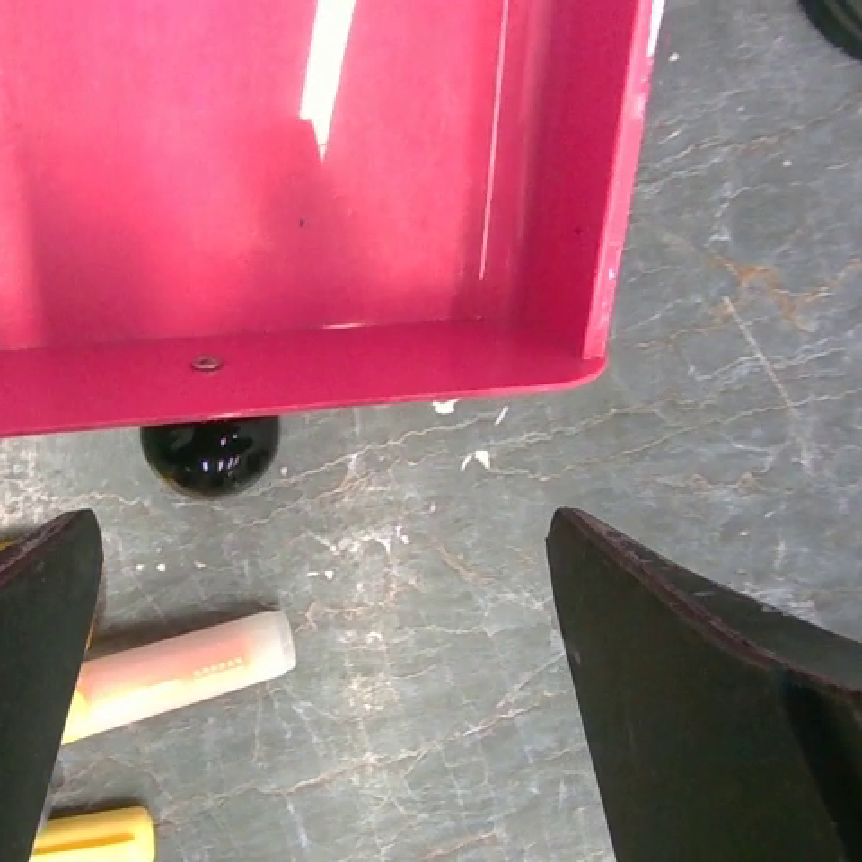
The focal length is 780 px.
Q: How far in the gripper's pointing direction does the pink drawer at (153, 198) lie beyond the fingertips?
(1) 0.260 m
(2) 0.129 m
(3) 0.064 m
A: (3) 0.064 m
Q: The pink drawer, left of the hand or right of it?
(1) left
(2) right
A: (1) left
